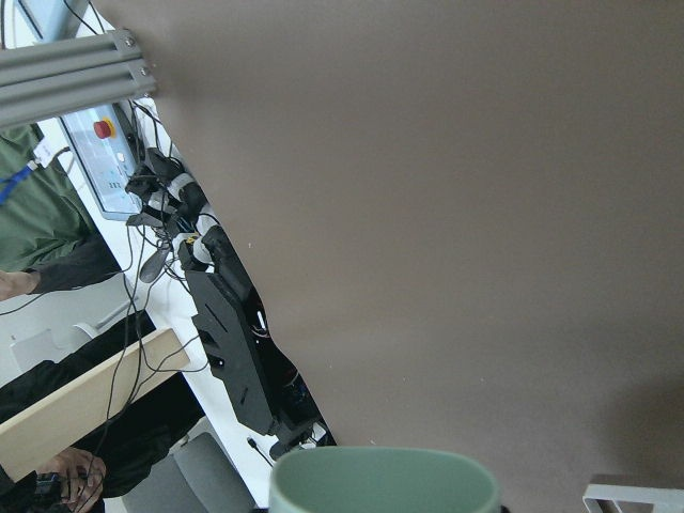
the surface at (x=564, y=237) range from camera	32.6 centimetres
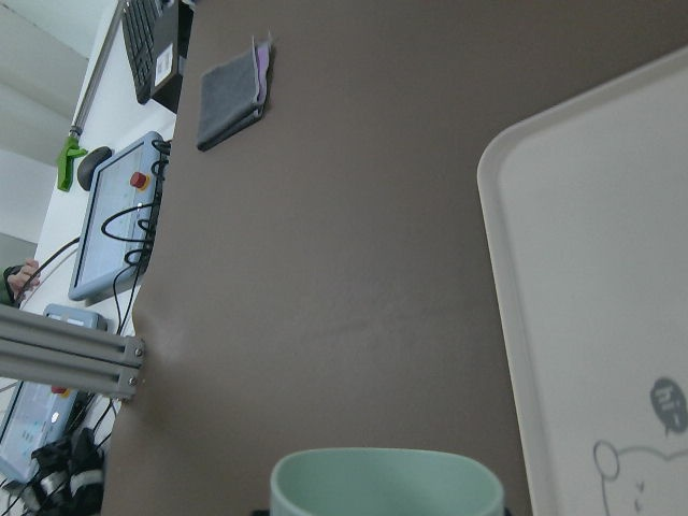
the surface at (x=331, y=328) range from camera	43.3 centimetres
